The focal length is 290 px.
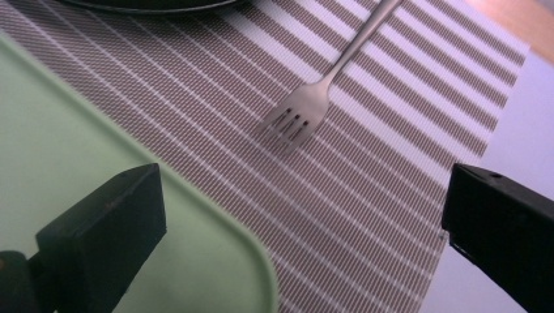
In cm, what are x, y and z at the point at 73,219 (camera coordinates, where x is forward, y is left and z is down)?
(6.0, 4.3, 1.3)

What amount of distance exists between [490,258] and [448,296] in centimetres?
8.3

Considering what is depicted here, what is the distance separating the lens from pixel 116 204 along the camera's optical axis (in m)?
0.066

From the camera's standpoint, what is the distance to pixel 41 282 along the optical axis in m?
0.054

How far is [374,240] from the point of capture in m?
0.142

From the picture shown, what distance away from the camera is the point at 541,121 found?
0.624ft

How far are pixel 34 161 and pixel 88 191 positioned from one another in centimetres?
2.7

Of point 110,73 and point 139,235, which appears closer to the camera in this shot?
point 139,235

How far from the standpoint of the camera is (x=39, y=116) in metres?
0.129

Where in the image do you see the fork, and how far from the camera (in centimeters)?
[307,103], 15.9 centimeters

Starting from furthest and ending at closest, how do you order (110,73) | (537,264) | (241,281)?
(110,73) → (241,281) → (537,264)

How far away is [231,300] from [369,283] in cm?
6.5

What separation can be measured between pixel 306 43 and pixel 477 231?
0.136 meters

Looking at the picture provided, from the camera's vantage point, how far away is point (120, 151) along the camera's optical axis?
0.130m

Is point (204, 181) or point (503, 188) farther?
point (204, 181)

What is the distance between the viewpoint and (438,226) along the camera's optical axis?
0.151 meters

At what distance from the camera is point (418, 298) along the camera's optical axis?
137mm

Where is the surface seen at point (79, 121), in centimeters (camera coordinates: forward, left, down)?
(13.1, 9.2, -1.6)
